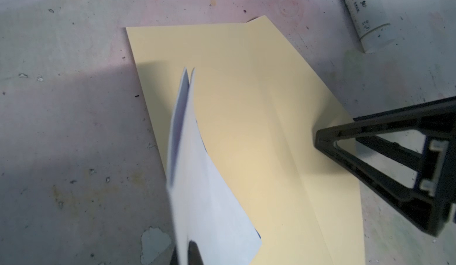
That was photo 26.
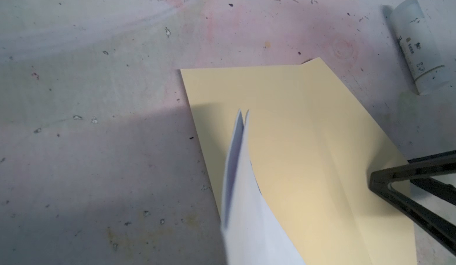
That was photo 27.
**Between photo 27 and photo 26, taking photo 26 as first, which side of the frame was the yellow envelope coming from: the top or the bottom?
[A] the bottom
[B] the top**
[B]

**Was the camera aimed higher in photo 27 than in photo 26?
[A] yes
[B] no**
[A]

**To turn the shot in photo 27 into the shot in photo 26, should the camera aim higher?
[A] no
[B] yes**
[A]

